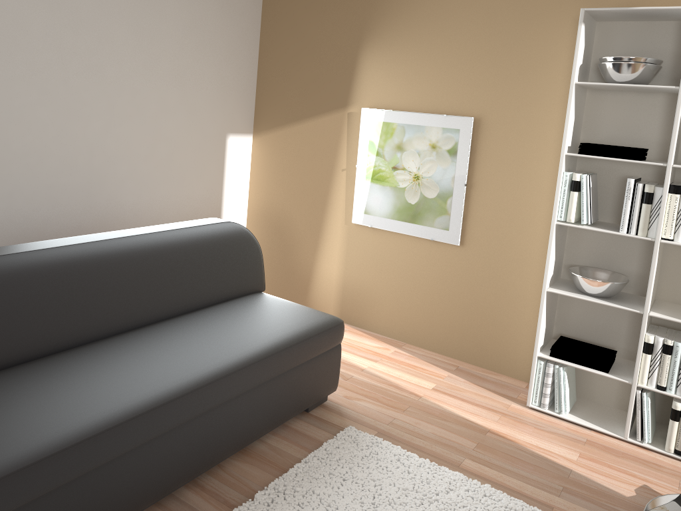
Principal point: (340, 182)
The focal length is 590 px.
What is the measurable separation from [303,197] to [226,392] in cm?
223

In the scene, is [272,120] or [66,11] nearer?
[66,11]

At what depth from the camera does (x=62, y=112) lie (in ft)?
10.9

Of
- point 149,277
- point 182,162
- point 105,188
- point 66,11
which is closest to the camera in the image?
point 149,277

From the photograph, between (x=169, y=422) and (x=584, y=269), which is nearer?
(x=169, y=422)

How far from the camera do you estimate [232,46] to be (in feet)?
14.2

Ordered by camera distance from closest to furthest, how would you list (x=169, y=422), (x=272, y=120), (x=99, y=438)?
(x=99, y=438), (x=169, y=422), (x=272, y=120)

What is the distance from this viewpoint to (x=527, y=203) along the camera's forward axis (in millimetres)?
3495

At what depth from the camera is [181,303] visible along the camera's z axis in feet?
9.32

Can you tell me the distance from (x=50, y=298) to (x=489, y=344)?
2.54 metres

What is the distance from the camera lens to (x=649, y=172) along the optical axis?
312 centimetres

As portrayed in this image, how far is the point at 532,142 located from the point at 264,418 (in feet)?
7.00

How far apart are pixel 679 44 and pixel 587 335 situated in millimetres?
1648

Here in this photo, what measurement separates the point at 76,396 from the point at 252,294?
1.32 m

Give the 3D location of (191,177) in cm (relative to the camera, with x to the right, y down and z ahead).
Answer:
(-107, -4, 419)

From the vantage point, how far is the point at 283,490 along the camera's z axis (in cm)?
230

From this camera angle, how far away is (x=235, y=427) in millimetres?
2438

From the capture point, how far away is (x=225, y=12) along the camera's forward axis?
13.9 ft

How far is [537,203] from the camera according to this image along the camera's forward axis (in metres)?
3.46

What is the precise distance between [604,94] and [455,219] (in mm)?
1133

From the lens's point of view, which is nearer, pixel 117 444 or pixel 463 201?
pixel 117 444

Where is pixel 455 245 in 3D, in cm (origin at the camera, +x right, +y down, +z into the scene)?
(74, 40, 376)

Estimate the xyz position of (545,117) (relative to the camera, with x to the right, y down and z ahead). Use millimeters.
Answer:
(1195, -382, 3409)
